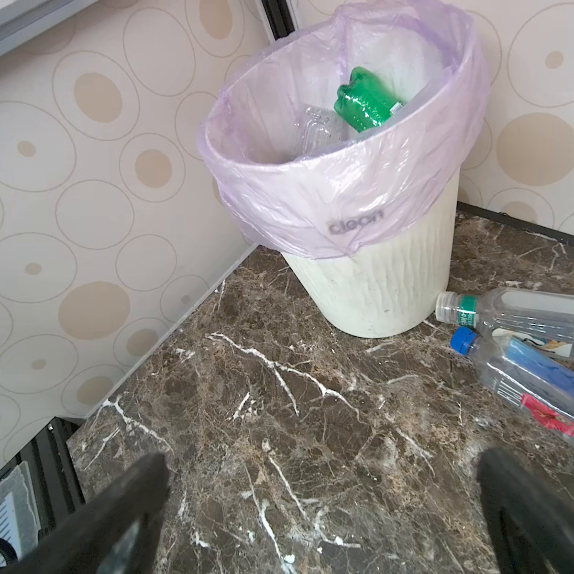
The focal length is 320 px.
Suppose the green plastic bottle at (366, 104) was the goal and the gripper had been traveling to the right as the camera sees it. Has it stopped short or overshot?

Stopped short.

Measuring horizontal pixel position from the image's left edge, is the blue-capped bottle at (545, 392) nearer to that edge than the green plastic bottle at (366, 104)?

No.

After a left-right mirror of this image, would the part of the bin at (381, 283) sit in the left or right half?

Left.

